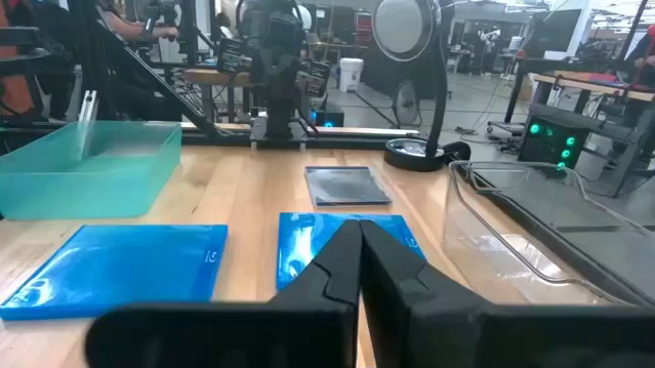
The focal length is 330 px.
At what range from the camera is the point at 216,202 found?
497 mm

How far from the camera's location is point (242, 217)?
46.3cm

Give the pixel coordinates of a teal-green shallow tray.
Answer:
(86, 169)

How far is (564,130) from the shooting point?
3.295 metres

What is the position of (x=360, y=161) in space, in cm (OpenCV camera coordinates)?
(7.0, -4.8, 70.4)

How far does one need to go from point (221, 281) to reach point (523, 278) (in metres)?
0.344

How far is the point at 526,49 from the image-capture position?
3.962m

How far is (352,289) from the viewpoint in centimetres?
6.2

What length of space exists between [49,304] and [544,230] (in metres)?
0.581

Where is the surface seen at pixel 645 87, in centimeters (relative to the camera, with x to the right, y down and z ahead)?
(268.9, -81.4, 277.8)

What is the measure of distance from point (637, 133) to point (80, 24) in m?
3.886

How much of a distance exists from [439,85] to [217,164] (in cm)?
45.9

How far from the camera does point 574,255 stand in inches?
16.56

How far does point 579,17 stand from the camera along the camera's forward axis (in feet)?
11.165

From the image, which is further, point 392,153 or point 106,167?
point 392,153

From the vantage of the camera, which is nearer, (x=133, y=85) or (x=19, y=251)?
(x=19, y=251)

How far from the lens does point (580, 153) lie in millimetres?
3451

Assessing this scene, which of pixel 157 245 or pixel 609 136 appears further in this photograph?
pixel 609 136
